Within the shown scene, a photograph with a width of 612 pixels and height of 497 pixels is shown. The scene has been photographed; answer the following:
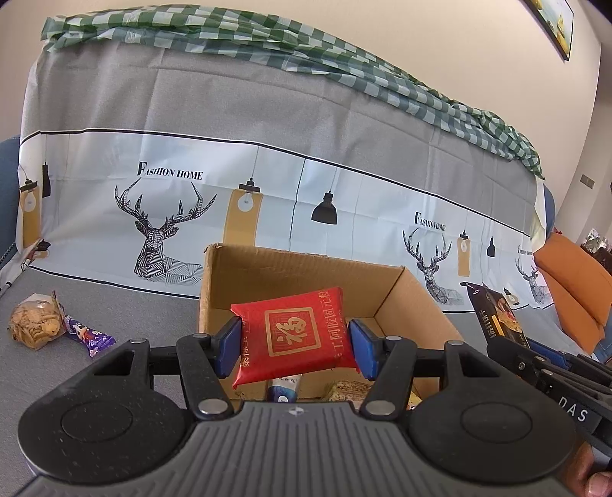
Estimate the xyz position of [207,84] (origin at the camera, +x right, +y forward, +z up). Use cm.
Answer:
(-16.7, 43.4, 31.6)

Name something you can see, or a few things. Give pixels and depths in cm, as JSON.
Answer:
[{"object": "cardboard box", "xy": [306, 275], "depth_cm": 36.7}, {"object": "red packet", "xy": [292, 337], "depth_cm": 13.9}]

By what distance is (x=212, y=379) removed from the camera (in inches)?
2.79

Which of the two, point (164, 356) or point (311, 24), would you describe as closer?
point (164, 356)

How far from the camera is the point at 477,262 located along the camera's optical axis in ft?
2.481

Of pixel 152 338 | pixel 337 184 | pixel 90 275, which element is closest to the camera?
pixel 152 338

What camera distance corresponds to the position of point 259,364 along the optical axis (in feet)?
0.429

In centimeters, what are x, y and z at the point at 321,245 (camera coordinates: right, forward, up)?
(4.6, 58.7, 2.2)

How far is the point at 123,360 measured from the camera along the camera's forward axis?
0.076 meters

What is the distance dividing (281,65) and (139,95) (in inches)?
10.77

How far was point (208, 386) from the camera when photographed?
67 millimetres

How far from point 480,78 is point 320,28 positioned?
61.5cm

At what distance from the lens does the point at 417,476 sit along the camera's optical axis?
38 mm

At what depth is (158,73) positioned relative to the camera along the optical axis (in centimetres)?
39.4

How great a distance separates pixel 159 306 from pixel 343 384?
272 mm

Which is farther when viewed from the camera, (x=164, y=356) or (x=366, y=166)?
(x=366, y=166)

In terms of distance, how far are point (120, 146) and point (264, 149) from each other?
0.898 ft

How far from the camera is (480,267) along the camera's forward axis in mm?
761
